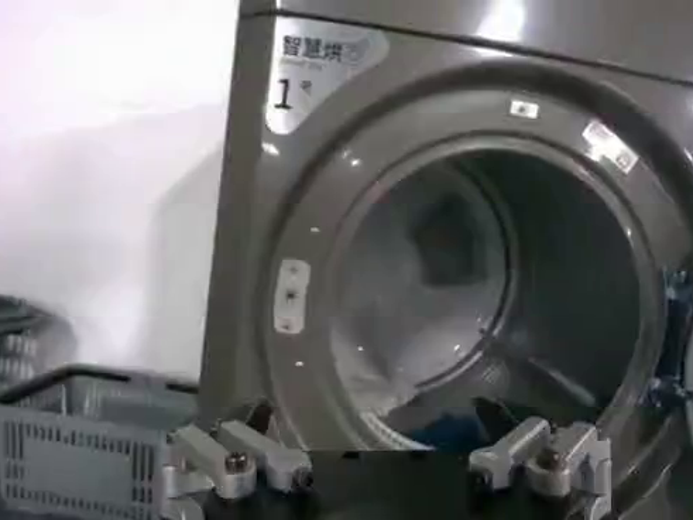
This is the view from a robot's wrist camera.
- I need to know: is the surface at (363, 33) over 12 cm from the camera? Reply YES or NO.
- YES.
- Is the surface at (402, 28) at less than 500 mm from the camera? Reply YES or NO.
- YES.
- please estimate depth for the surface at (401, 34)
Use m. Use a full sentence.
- Along the camera's viewing axis, the surface at (401, 34) is 0.238 m out.
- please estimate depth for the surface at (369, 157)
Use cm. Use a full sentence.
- Looking through the camera, the surface at (369, 157) is about 24.1 cm away.
